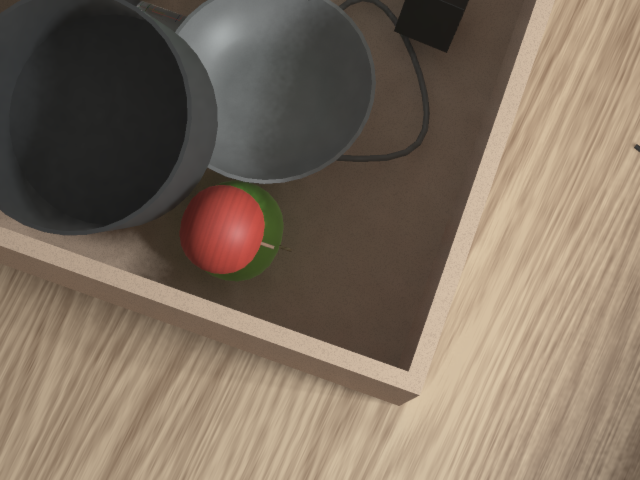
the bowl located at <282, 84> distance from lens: 105cm.
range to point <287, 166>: 102cm.
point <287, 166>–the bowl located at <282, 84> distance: 7cm.
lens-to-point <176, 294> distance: 86cm.
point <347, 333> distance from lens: 107cm.
